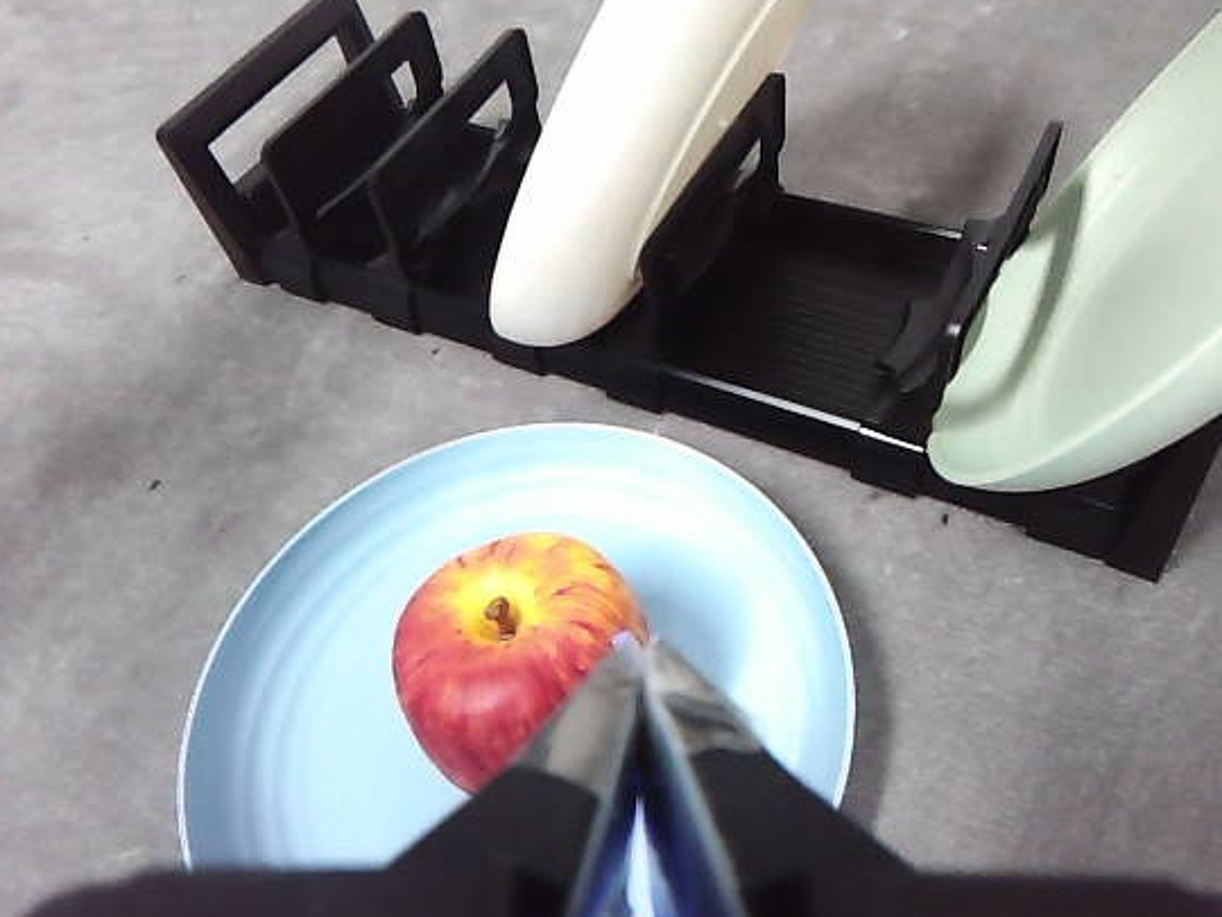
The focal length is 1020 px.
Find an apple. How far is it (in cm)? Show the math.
Location: (517, 619)
Edges: (410, 723), (596, 553)
Apparent span = √((596 - 410)² + (723 - 553)²) = 252 px
True span ≈ 6.4 cm
Distance from the camera = focal length · true span / apparent span = 1020 · 6.4 / 252 = 25.9 cm
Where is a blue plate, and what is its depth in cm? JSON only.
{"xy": [304, 766], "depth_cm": 31.7}
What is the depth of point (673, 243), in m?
0.343
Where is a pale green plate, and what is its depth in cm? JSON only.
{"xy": [1184, 263], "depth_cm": 30.1}
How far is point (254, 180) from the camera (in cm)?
44.4
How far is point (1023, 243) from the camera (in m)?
0.379
